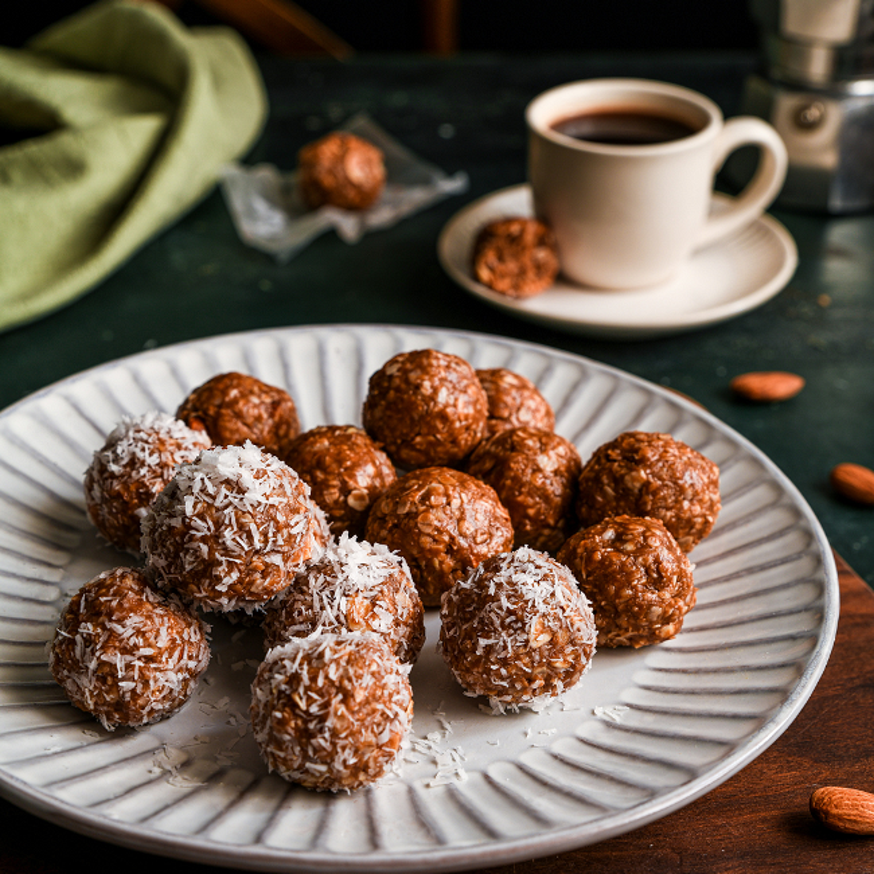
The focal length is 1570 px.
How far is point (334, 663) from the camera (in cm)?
33.1
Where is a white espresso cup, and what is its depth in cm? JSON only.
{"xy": [639, 176], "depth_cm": 48.5}
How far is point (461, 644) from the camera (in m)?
0.348
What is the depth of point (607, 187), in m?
0.488
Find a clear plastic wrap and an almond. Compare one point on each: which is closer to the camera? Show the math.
Clear plastic wrap: at (299, 226), depth: about 55.6 cm
Almond: at (767, 385), depth: about 47.5 cm
Compare the depths: 47.5 < 55.6
Closer: almond
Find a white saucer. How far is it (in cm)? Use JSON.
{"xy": [636, 308], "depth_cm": 50.2}
